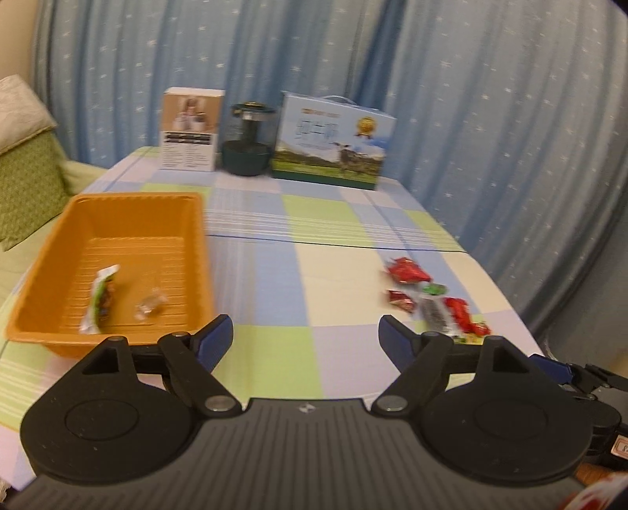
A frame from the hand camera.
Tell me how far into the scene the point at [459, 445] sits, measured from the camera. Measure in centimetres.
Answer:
4.2
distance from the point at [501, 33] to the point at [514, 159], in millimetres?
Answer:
467
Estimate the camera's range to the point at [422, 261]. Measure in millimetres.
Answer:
510
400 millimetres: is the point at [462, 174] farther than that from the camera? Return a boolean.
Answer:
True
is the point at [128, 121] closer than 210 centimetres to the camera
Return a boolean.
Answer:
True
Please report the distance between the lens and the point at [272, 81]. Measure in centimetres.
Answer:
83.6
